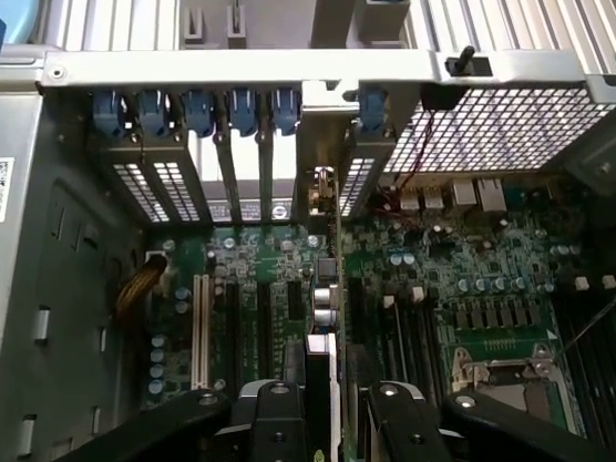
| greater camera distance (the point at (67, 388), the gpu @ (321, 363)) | point at (67, 388) |
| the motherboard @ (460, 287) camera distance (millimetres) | 300 |
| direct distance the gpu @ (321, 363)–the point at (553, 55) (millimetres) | 165 |
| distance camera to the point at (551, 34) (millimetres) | 431 |
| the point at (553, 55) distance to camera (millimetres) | 190 |
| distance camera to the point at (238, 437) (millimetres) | 97 |
